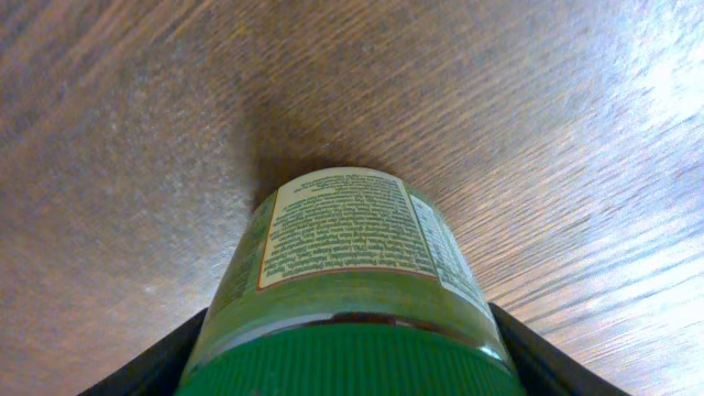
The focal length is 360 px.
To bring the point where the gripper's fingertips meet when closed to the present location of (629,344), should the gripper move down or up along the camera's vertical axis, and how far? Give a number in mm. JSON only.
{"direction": "down", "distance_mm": 27}

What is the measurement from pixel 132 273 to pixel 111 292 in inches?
0.52

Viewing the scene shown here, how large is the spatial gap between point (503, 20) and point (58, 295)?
0.170m

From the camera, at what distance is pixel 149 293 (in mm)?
128

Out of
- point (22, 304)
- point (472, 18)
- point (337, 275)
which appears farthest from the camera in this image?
point (22, 304)

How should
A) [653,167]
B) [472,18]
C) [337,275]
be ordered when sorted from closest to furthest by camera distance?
[337,275], [472,18], [653,167]

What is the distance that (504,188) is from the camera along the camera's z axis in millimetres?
112

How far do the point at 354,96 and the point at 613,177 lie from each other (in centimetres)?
8.5

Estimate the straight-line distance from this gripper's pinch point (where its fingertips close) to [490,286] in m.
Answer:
0.062

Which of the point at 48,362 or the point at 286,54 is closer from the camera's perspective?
the point at 286,54

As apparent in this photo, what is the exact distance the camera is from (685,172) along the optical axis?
110mm

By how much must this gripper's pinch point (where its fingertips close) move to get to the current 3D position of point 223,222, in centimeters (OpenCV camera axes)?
(-4.1, -2.6, 2.0)

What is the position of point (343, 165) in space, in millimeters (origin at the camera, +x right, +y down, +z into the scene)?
(-3, -10, 107)

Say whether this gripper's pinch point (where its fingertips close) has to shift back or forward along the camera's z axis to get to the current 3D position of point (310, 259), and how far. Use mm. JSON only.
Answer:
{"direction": "back", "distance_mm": 26}

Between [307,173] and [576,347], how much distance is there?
0.133 metres

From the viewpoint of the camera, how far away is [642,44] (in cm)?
9.3

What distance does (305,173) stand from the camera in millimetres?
108

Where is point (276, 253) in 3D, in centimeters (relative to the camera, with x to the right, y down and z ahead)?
(-1.6, 1.1, 7.5)

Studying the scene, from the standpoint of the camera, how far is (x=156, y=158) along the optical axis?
0.105 meters

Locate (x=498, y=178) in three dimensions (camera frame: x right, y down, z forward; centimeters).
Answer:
(4.5, -0.6, 11.0)

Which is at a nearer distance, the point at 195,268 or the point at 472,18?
the point at 472,18

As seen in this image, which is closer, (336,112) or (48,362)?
(336,112)

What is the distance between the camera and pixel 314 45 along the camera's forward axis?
0.091 m

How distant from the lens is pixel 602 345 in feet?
0.482

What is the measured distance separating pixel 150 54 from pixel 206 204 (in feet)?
0.146

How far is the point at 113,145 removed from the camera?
0.337 ft
